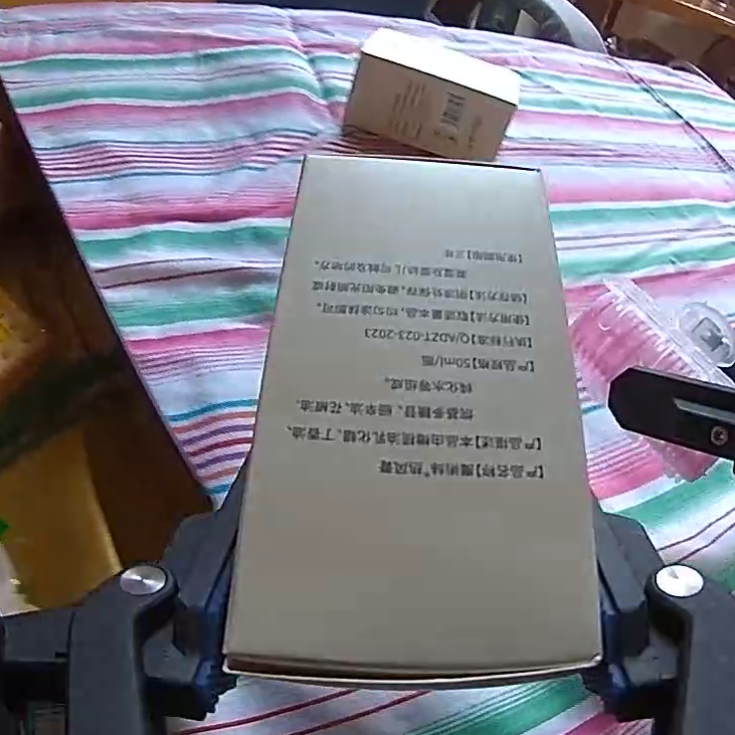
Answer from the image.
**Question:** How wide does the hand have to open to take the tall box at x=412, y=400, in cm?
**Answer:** 5.1

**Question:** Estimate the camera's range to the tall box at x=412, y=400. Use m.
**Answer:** 0.094

